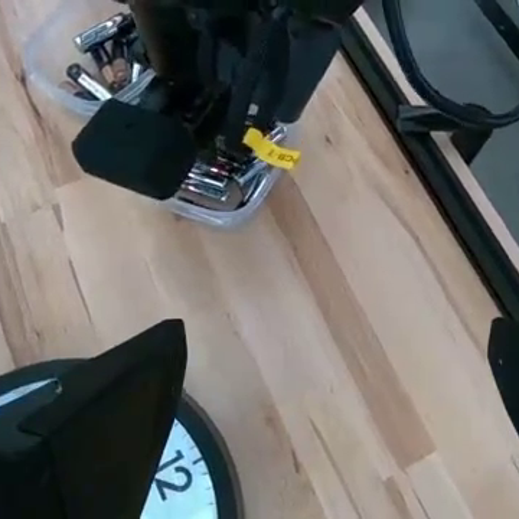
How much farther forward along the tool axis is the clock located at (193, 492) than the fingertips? 4.0 in
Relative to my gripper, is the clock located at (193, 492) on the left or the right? left
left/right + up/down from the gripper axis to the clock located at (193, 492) 2.7 in left; 6.3 in down
